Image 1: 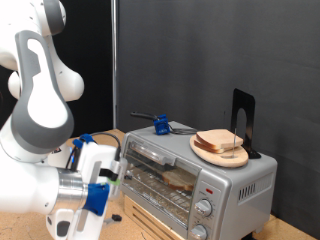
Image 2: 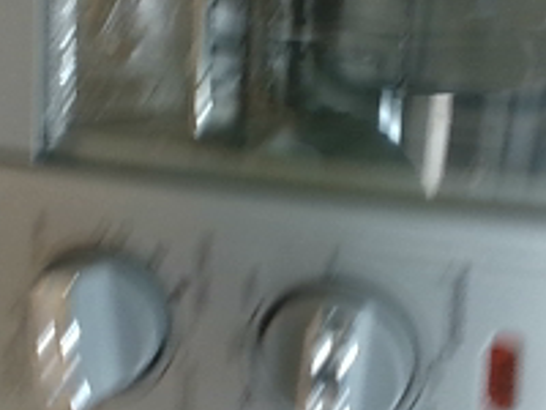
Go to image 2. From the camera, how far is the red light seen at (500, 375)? 195 millimeters
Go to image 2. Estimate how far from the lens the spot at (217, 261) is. 204 millimeters
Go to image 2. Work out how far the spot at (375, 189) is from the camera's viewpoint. 197 millimeters
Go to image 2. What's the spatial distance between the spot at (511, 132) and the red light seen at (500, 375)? 57 millimeters
